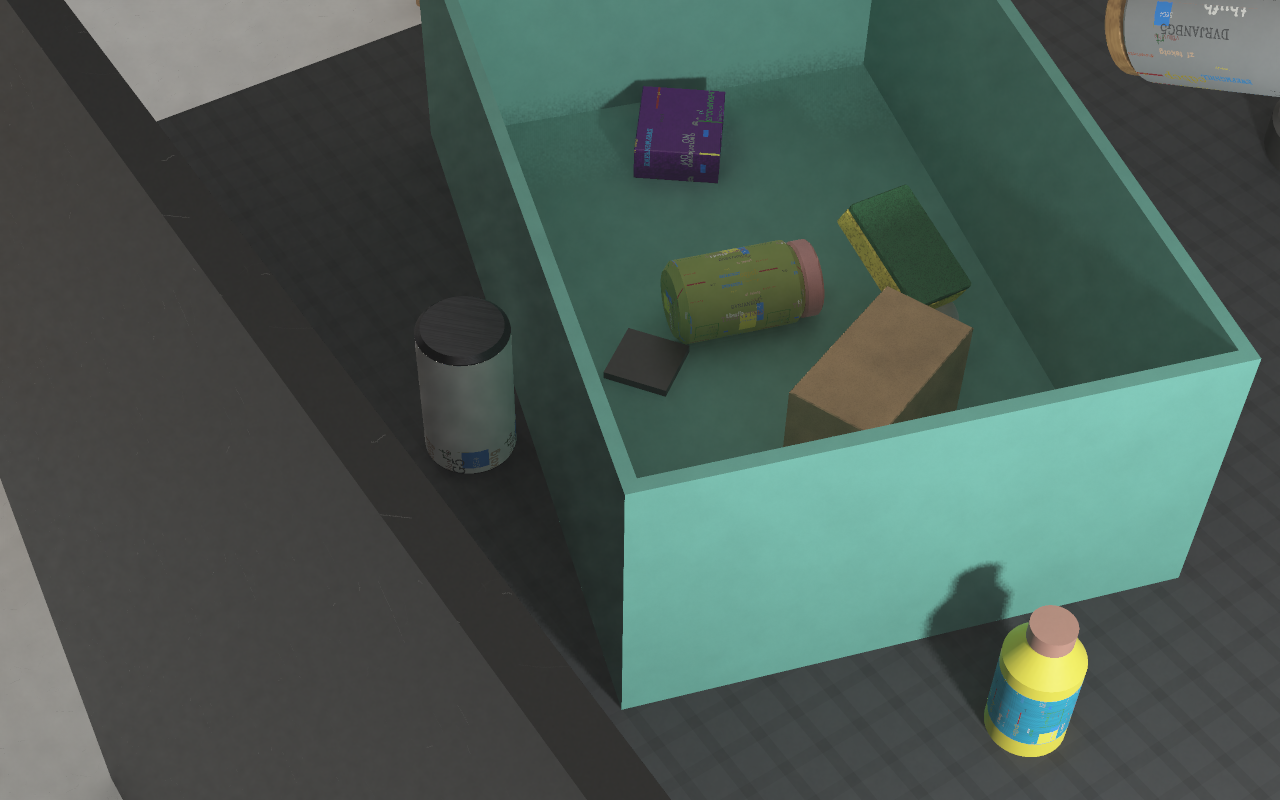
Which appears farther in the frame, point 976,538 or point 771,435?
point 771,435

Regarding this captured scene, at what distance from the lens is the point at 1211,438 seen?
1.184 meters

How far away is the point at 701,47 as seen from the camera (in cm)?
160.8

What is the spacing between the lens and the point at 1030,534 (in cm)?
120.6

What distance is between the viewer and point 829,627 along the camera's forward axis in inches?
47.98

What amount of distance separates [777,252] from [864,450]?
0.354 meters

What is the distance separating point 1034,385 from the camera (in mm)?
1415

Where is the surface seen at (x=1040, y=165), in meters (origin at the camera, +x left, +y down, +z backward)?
(-0.290, -0.170, -1.360)

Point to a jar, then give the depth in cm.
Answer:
[741, 290], 139.9 cm

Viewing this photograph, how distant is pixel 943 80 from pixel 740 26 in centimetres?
19.6

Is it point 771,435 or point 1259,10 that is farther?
point 771,435

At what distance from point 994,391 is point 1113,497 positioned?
22.2cm

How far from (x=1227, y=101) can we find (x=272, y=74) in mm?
1834

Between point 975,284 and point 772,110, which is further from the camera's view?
point 772,110

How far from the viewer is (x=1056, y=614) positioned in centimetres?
114.4

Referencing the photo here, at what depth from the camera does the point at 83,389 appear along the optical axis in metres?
1.058

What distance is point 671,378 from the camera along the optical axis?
1.405 meters

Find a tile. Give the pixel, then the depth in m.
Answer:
(646, 362), 1.415 m

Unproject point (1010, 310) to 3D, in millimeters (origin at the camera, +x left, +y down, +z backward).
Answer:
(-289, -70, -1464)
